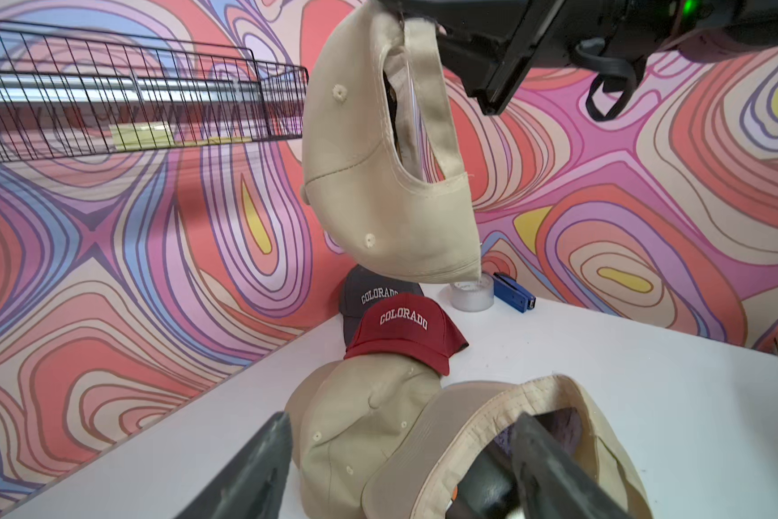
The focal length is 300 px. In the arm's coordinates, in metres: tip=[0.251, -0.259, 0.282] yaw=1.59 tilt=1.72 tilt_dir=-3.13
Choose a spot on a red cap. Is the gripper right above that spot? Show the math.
Red cap: pixel (406, 326)
Where the gripper would land: below the picture
Offset right in the picture ~ -0.004 m
Offset up in the picture ~ 0.355 m
Picture right, in the arm's axes = (cos(yaw), sin(yaw)) = (cos(1.59), sin(1.59)) = (-0.019, 1.000)
Picture up, in the arm's axes = (-sin(yaw), cos(yaw)) = (-1.000, -0.019)
Move = offset right * picture right + offset up * picture up = -0.004 * (-0.019, 1.000) + 0.355 * (-1.000, -0.019) = (-0.355, -0.011) m
Target = tip + move = (0.251, -0.259) + (-0.355, -0.011) = (-0.104, -0.270) m
Length of the move = sqrt((-0.355)**2 + (-0.011)**2) = 0.355 m
Lined up (within 0.02 m)? 0.355 >= 0.02, so no
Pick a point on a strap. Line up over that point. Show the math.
Strap: pixel (421, 44)
Where the gripper would land: below the picture
Offset right in the picture ~ 0.025 m
Offset up in the picture ~ 0.116 m
Picture right, in the arm's axes = (cos(yaw), sin(yaw)) = (cos(1.59), sin(1.59)) = (-0.019, 1.000)
Picture up, in the arm's axes = (-sin(yaw), cos(yaw)) = (-1.000, -0.019)
Move = offset right * picture right + offset up * picture up = 0.025 * (-0.019, 1.000) + 0.116 * (-1.000, -0.019) = (-0.116, 0.023) m
Target = tip + move = (0.251, -0.259) + (-0.116, 0.023) = (0.135, -0.236) m
Length of the move = sqrt((-0.116)**2 + 0.023**2) = 0.118 m
Already lined up (within 0.02 m)? 0.118 >= 0.02, so no
